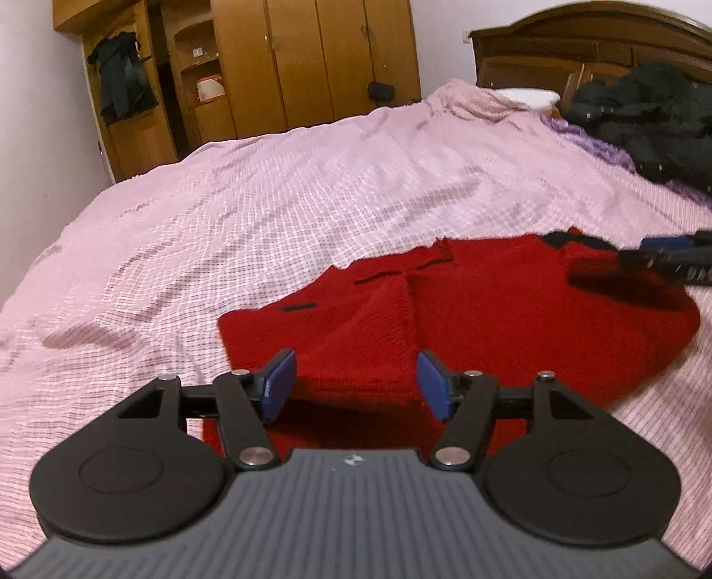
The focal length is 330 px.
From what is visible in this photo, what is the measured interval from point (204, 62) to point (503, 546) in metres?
3.170

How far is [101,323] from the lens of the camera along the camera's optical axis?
0.313m

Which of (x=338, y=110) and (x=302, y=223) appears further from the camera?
(x=338, y=110)

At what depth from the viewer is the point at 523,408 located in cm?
9.0

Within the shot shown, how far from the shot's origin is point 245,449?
2.43 inches

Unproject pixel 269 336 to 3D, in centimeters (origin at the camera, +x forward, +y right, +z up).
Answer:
(28.4, -7.7, -4.8)

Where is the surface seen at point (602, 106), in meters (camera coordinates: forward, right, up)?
(0.638, 0.673, 0.479)

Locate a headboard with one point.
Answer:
(579, 49)

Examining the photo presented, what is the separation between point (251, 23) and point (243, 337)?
272.1cm

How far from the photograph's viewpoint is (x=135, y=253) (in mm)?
516

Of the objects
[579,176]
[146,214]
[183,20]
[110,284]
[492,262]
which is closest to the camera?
[492,262]

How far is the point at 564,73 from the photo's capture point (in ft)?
3.410

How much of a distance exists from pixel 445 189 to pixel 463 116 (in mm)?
773

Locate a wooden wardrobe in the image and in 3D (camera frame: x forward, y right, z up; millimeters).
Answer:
(312, 58), at (2213, -364, 1763)

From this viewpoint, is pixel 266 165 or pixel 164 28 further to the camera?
pixel 164 28

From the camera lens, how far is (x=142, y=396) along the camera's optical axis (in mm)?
79

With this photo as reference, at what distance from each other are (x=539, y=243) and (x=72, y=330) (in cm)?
60.7

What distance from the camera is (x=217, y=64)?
7.348ft

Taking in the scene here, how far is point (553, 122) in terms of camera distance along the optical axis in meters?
0.768

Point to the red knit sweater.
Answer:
(490,321)
